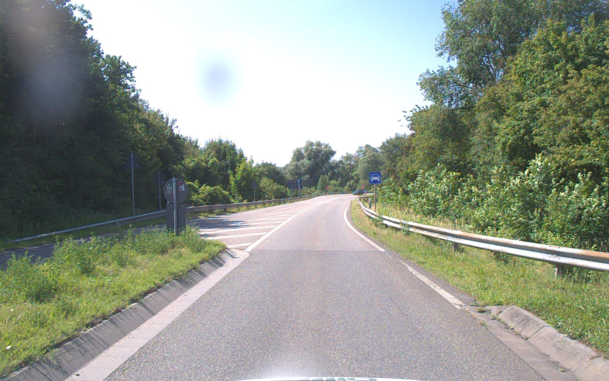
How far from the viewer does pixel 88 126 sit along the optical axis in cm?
2880

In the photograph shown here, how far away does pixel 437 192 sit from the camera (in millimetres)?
25366

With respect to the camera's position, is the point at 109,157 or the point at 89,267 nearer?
the point at 89,267

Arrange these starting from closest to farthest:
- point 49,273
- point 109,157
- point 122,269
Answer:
point 49,273, point 122,269, point 109,157

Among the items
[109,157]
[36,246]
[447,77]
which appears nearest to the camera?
[36,246]

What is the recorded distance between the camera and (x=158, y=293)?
22.8 ft

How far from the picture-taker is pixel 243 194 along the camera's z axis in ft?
222

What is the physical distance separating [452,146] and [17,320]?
116ft

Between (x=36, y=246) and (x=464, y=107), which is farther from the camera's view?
(x=464, y=107)

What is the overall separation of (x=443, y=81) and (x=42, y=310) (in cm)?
3132

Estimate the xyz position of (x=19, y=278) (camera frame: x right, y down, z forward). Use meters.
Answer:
(-3.70, 1.11, 6.53)

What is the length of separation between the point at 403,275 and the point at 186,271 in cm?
390

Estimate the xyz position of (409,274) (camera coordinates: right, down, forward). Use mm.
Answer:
(1861, 1550, 9580)

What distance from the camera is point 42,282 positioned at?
5989 mm

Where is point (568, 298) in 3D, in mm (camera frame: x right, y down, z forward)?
(3492, 1420, 6897)

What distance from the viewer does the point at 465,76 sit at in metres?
32.3

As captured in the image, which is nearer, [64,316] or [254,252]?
[64,316]

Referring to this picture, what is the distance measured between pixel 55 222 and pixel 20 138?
428cm

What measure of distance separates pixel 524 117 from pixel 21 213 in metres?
21.5

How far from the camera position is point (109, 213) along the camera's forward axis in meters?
28.5

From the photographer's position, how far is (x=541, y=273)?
31.8 feet

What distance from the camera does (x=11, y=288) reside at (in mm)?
6250

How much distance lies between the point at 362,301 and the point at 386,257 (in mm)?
5070
